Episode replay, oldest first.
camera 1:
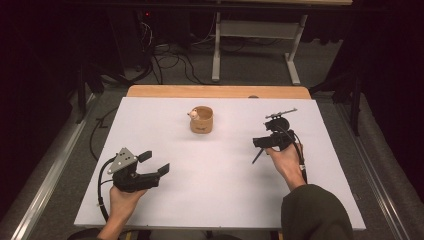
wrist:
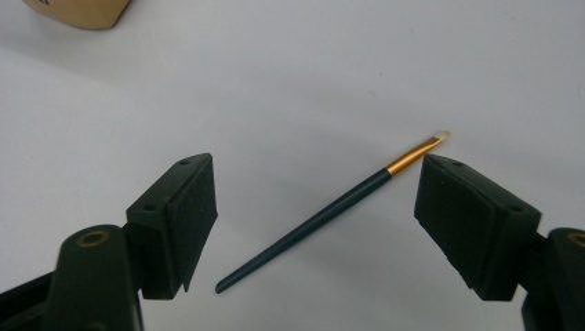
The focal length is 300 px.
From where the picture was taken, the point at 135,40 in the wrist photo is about 20.2 centimeters away.
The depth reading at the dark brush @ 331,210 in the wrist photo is 15.9 centimeters.
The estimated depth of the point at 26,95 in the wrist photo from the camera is 19.2 centimeters.
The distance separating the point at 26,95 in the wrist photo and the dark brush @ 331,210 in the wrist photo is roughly 20.7 centimeters.
